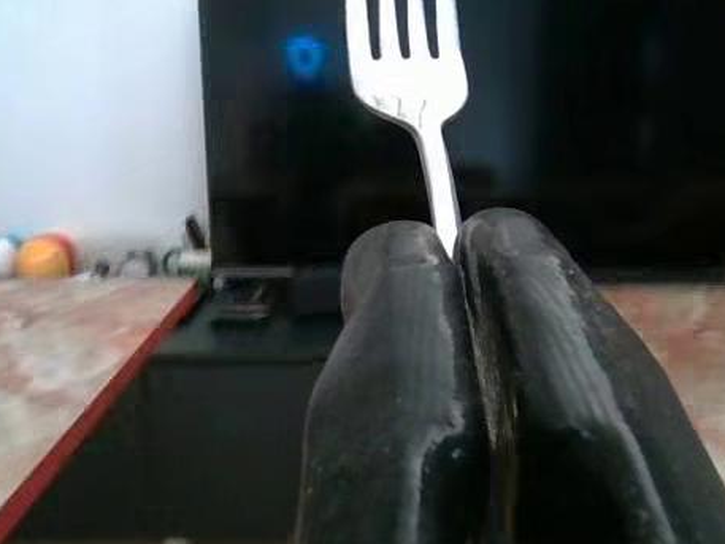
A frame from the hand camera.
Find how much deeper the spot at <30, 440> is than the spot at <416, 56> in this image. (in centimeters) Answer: 27.8 centimeters
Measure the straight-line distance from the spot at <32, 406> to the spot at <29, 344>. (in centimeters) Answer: 13.8 centimeters
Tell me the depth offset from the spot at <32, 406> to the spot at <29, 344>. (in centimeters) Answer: 11.8 centimeters
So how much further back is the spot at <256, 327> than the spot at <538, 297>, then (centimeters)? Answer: 102.6 centimeters
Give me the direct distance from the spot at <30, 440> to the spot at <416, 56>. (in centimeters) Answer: 38.7 centimeters
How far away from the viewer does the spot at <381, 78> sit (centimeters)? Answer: 13.0 centimeters
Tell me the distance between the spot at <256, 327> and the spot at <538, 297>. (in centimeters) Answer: 104.9 centimeters
